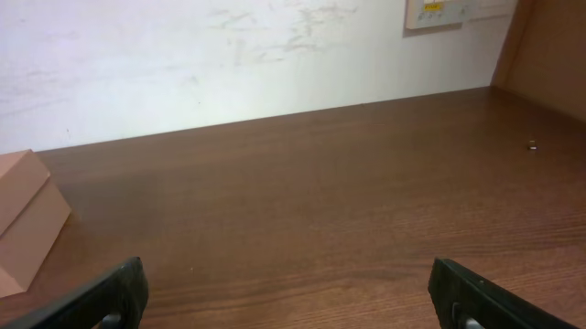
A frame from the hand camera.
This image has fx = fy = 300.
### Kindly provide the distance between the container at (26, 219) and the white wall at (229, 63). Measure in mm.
About 385 mm, straight-line.

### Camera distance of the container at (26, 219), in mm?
327 mm or so.

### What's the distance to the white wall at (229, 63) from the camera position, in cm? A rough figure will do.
Close to 56 cm.

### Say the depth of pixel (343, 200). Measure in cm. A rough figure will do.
It's 38 cm away.

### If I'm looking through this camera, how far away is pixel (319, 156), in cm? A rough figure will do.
48 cm or so.

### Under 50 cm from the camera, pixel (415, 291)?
yes

